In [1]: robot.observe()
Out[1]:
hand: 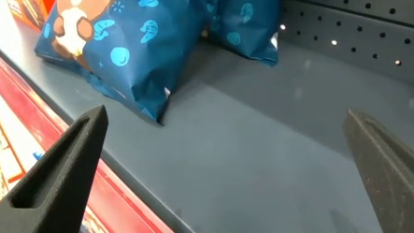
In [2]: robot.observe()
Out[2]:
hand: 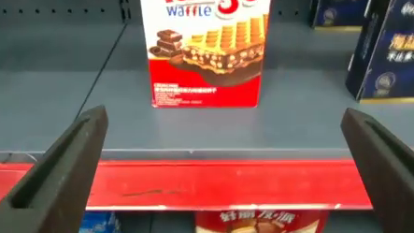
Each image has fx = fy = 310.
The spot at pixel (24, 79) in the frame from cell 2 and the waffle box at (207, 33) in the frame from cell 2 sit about 0.221 metres from each other.
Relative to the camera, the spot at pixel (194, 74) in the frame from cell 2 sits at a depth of 0.290 metres.
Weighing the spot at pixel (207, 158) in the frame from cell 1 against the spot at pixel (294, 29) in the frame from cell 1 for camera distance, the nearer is the spot at pixel (207, 158) in the frame from cell 1.
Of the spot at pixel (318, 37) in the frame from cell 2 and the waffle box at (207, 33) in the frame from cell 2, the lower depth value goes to the waffle box at (207, 33) in the frame from cell 2.
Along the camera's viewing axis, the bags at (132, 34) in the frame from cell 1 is 0.276 metres out.
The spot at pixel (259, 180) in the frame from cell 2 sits 0.250 metres from the camera.
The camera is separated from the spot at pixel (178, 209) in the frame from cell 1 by 0.221 metres.
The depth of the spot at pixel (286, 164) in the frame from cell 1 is 0.262 metres.
